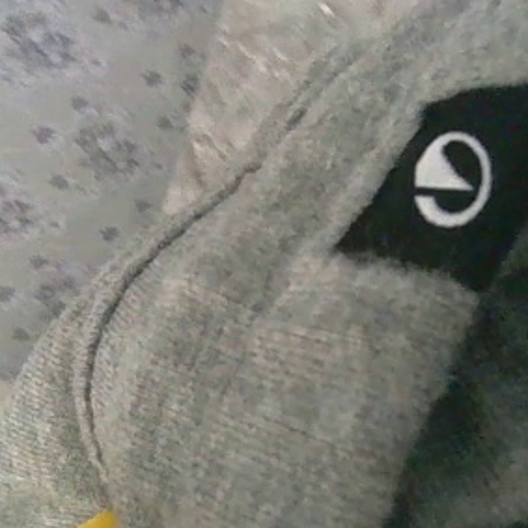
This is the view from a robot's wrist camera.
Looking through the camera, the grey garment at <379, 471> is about 2.2 inches away.
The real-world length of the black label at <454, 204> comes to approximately 0.7 inches.
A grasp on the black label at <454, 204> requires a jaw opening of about 0.4 inches.
